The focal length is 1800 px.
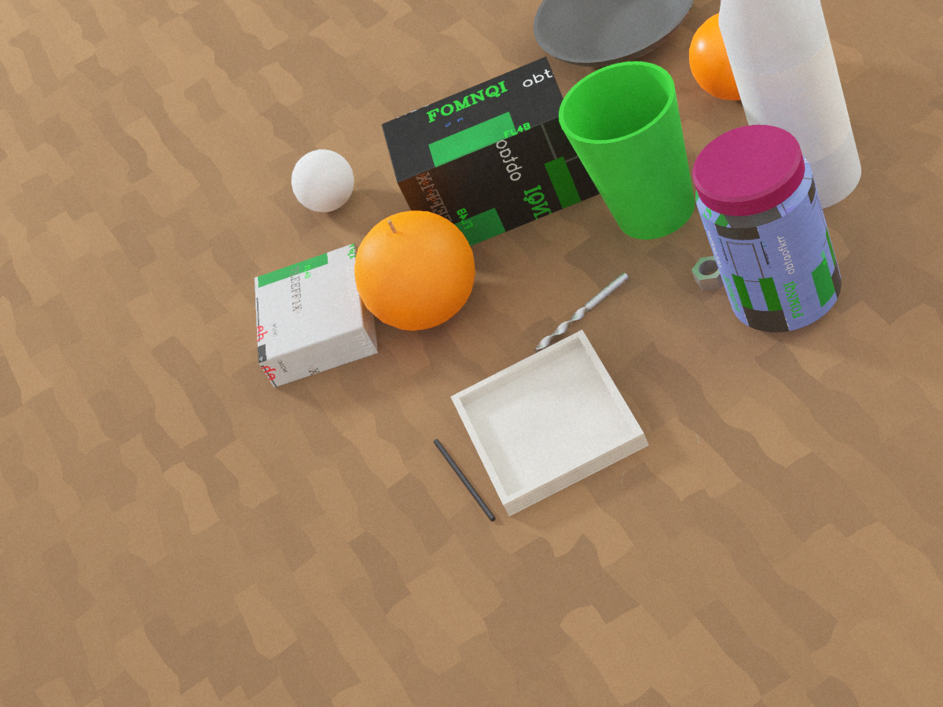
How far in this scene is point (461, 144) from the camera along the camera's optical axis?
117.3 centimetres

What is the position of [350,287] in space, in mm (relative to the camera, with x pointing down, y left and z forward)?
(-44, 80, 1191)

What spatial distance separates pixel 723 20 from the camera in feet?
3.453

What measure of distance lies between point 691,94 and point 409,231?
0.243m

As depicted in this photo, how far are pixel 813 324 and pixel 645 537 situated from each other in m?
0.173

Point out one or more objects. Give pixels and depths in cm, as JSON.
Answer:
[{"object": "bowl", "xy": [606, 28], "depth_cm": 132.2}, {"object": "box", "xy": [312, 317], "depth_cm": 118.4}]

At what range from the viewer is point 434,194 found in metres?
1.182

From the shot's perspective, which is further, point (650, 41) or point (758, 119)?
point (650, 41)

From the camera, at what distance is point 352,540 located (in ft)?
3.543

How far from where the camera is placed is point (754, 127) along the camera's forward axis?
1.028 meters

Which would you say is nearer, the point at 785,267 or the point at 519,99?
the point at 785,267

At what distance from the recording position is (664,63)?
1.279m

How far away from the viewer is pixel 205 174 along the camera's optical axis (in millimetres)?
1376

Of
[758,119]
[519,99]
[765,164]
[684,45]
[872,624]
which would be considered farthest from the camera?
[684,45]

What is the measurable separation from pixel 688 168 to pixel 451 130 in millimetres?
159

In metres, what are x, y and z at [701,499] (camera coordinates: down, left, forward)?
(0.082, -0.130, 1.013)

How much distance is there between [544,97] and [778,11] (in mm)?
197

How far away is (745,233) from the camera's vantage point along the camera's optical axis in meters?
1.009
